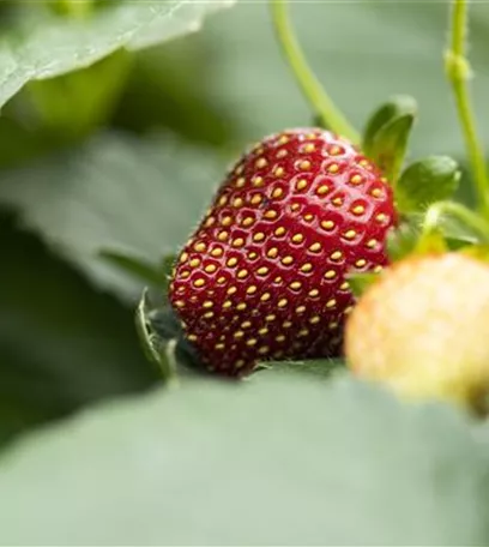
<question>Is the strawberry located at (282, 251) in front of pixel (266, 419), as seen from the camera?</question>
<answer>Nope.</answer>
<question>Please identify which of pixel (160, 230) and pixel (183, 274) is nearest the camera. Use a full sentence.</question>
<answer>Comparing pixel (160, 230) with pixel (183, 274), the nearer to the camera is pixel (183, 274).</answer>
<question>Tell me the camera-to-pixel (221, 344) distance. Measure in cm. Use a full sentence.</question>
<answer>Relative to the camera, pixel (221, 344) sits at a depth of 33.9 cm.</answer>
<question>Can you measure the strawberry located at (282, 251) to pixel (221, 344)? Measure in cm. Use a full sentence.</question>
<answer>The distance of the strawberry located at (282, 251) from pixel (221, 344) is about 1.5 cm.</answer>
